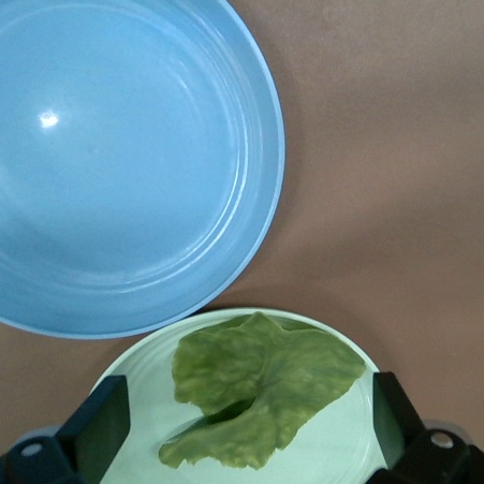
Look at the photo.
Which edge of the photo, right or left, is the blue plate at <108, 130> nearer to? left
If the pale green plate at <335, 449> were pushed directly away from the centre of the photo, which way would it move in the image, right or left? right
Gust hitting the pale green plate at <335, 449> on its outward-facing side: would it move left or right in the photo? left
